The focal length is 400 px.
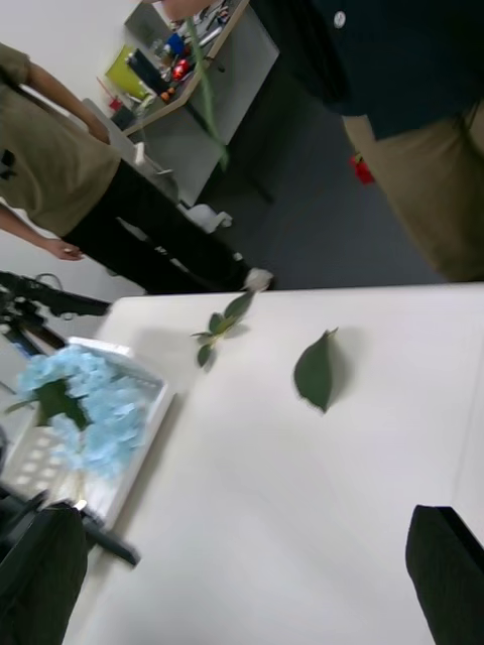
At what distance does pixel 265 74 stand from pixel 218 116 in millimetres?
617

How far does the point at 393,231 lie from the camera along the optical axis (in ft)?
4.945

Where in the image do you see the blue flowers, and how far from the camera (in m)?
[85,423], 0.595 m

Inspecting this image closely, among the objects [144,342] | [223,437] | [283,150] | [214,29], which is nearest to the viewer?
[223,437]

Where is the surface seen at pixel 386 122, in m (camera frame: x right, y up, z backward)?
(0.212, 0.285, -0.555)

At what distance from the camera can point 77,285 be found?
231.8 centimetres

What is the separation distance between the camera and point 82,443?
0.585 metres

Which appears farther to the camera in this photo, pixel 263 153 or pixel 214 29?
pixel 263 153

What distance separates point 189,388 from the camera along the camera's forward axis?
26.37 inches

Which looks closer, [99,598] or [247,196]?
[99,598]

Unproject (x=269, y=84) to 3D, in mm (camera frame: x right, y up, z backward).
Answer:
(252, 1843, -3017)

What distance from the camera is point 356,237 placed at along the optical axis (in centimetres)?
162.1

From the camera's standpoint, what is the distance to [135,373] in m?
0.708

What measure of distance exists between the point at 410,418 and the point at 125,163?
1.280 m

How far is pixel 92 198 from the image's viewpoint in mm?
1293

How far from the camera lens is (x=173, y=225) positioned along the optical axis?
57.03 inches

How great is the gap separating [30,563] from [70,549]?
0.017 m

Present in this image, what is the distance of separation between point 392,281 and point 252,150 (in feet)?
5.474
